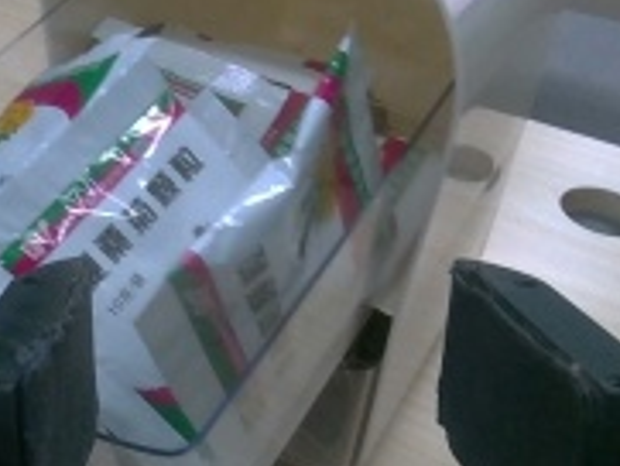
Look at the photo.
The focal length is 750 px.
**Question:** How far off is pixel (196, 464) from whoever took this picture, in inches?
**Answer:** Approximately 6 inches

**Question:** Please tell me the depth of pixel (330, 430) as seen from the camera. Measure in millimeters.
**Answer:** Approximately 256 millimeters

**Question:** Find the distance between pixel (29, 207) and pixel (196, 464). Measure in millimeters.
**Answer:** Approximately 63 millimeters

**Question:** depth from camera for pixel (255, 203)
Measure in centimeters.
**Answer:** Approximately 14 centimeters

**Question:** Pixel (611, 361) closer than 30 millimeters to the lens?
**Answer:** No

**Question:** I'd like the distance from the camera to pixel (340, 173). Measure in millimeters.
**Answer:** Approximately 169 millimeters

